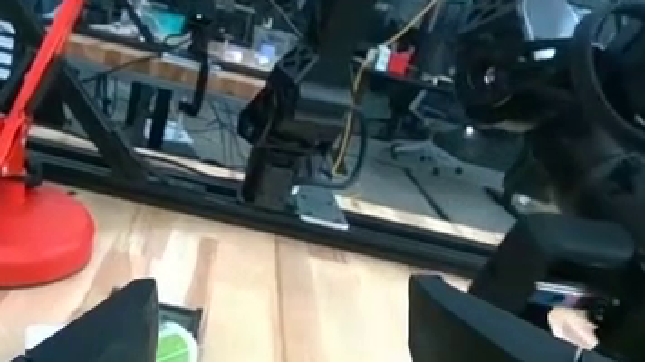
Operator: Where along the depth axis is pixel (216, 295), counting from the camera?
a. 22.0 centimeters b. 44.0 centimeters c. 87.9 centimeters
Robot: b. 44.0 centimeters
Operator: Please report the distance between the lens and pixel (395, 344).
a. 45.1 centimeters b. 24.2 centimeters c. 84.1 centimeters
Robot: a. 45.1 centimeters
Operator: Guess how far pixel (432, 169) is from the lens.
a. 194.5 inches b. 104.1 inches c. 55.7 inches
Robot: a. 194.5 inches
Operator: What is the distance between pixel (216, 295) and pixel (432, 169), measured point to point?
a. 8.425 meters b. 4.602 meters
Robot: b. 4.602 meters
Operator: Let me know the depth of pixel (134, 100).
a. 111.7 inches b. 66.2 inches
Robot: a. 111.7 inches
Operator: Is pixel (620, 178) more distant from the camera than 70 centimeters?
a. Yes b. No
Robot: b. No
